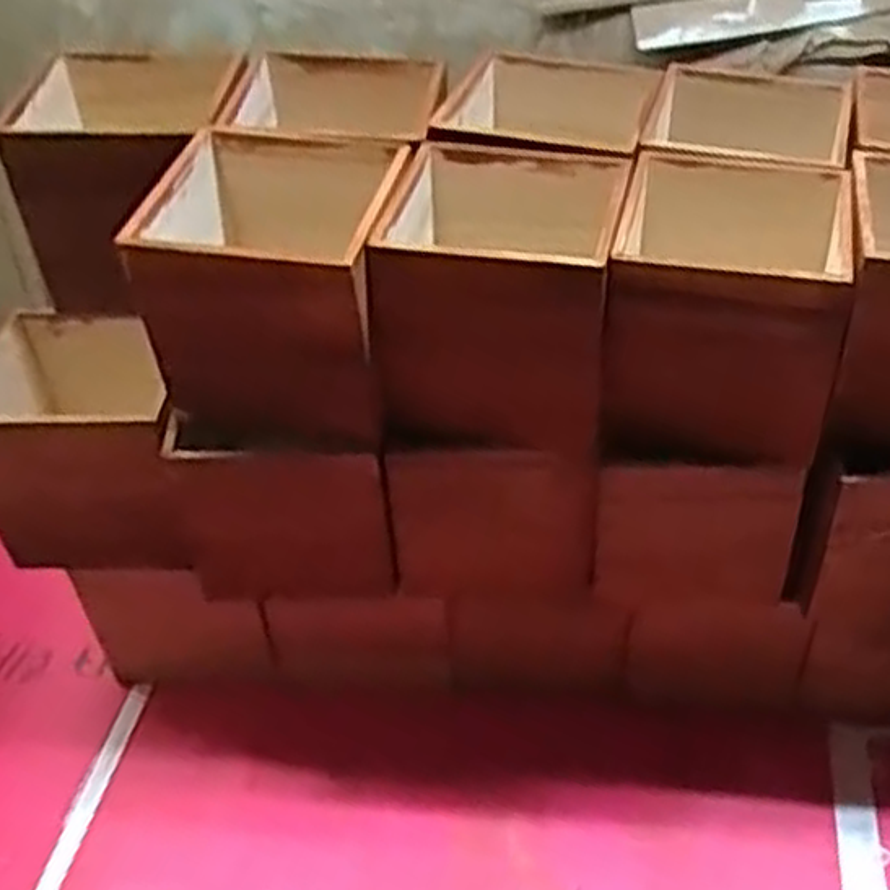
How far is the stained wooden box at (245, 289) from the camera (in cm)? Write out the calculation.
Edges: (213, 129), (213, 452)
True size ≈ 19.3 cm
Size in the image = 452 − 129 = 323 px
Focal length ≈ 1100 px
Distance = focal length × true size ÷ size in the image = 1100 × 19.3 ÷ 323 = 65.7 cm
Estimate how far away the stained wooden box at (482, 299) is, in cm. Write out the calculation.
Edges: (497, 148), (497, 448)
True size ≈ 17.8 cm
Size in the image = 448 − 148 = 300 px
Distance = focal length × true size ÷ size in the image = 1100 × 17.8 ÷ 300 = 65.3 cm
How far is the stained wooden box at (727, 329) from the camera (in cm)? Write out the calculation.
Edges: (723, 159), (725, 466)
True size ≈ 18.4 cm
Size in the image = √((725 − 723)² + (466 − 159)²) = 307 px
Distance = focal length × true size ÷ size in the image = 1100 × 18.4 ÷ 307 = 65.9 cm
